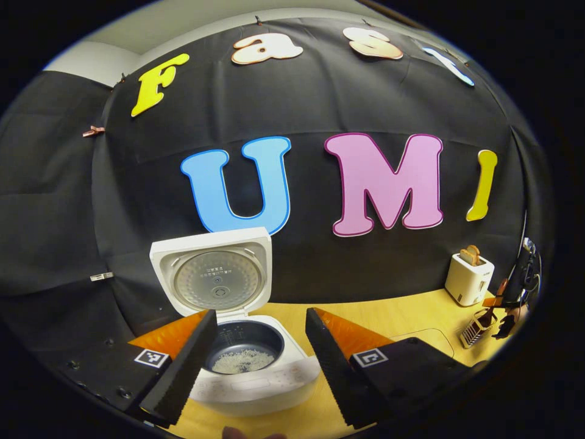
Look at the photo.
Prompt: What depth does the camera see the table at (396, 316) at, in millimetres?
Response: 531 mm

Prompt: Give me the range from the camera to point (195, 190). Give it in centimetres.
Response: 53 cm

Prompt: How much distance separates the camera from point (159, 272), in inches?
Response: 11 in

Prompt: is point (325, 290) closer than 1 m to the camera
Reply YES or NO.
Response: YES

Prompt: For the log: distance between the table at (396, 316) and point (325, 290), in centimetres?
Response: 29 cm

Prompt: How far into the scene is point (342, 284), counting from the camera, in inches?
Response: 24 in

